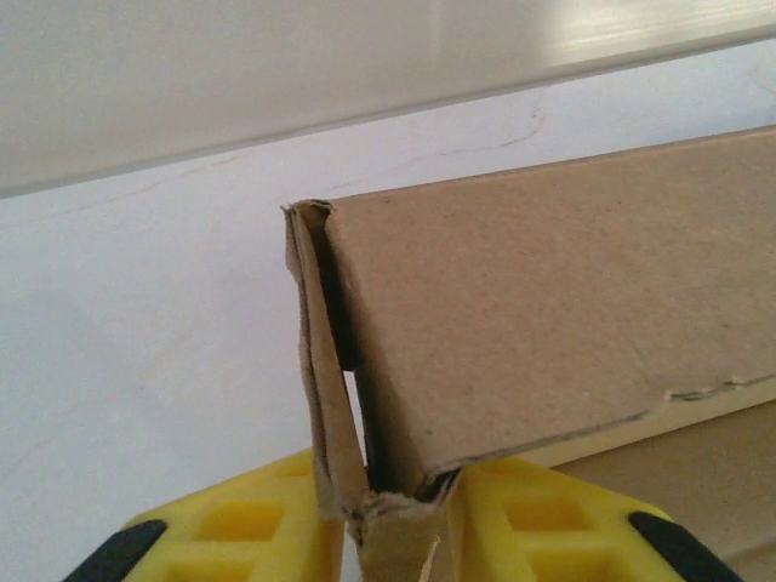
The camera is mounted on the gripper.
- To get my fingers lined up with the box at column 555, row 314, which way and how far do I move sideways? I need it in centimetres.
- 2.4 centimeters to the right
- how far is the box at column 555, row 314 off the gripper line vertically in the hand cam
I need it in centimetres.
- 3.7 centimeters up
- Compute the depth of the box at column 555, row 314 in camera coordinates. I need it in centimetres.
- around 7.3 centimeters
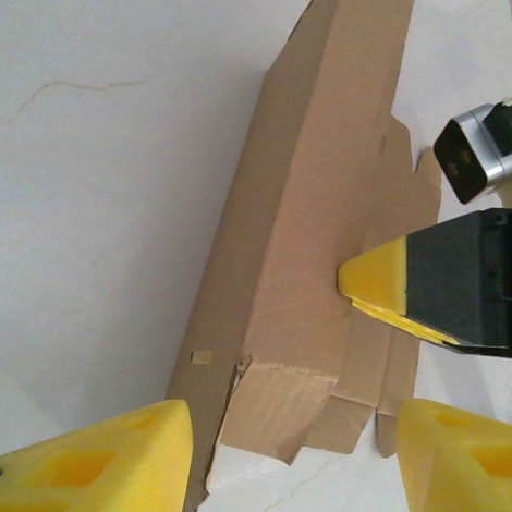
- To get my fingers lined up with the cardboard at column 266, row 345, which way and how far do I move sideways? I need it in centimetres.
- 1.1 centimeters to the left
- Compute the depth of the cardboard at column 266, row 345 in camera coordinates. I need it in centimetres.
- around 18.9 centimeters
